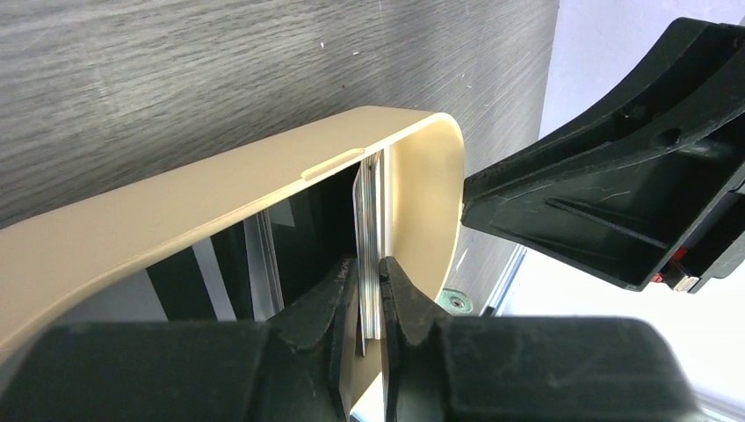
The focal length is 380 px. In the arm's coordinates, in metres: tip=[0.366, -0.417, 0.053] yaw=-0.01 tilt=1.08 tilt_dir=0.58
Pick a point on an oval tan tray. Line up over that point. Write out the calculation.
Oval tan tray: at (75, 248)
Spot straight below the gripper: (303, 240)
Error right in the image ≈ -0.087 m
Error up in the image ≈ 0.038 m (measured parallel to the ground, though from here the point appears below the landing spot)
Image right, in the arm's axes = (cos(yaw), sin(yaw)) = (cos(-0.01), sin(-0.01)) = (1.000, -0.010)
Image up, in the arm's axes = (-sin(yaw), cos(yaw)) = (0.010, 1.000)
Move = error right * image right + error up * image up = -0.087 * (1.000, -0.010) + 0.038 * (0.010, 1.000) = (-0.087, 0.039) m
Target = tip + move = (0.366, -0.417) + (-0.087, 0.039) = (0.279, -0.378) m
Distance to move = sqrt((-0.087)^2 + 0.039^2) = 0.095 m
Lined up to begin with (within 0.02 m)? 0.095 >= 0.02, so no
